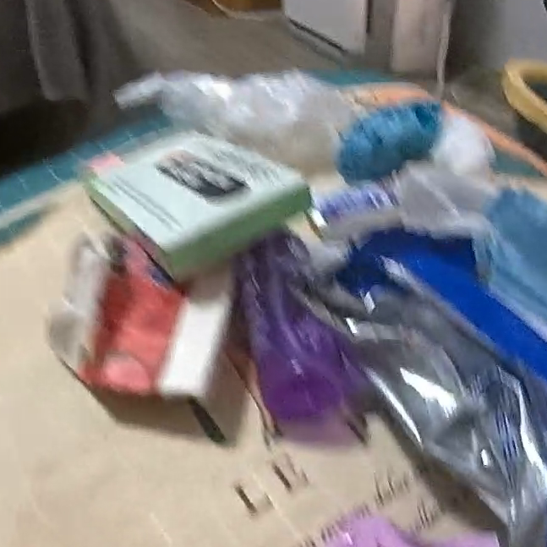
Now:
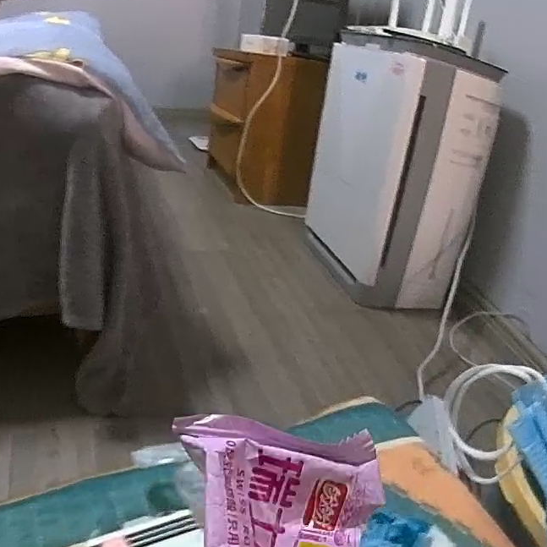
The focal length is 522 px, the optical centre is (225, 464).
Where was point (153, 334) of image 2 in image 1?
hidden
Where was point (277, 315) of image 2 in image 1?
hidden
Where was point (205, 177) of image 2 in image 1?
[177, 7]
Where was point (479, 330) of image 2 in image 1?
[481, 85]
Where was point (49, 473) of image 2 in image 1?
hidden
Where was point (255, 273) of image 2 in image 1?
[240, 61]
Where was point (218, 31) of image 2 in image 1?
out of view
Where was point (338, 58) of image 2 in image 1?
out of view
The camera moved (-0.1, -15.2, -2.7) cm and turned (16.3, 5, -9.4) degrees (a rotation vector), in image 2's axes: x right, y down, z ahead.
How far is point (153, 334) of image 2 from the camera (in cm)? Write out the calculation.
Same point in image 1: hidden, so can't triangulate
Depth ~ 91.8 cm
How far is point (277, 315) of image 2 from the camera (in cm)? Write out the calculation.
Same point in image 1: hidden, so can't triangulate
Depth ~ 100.5 cm
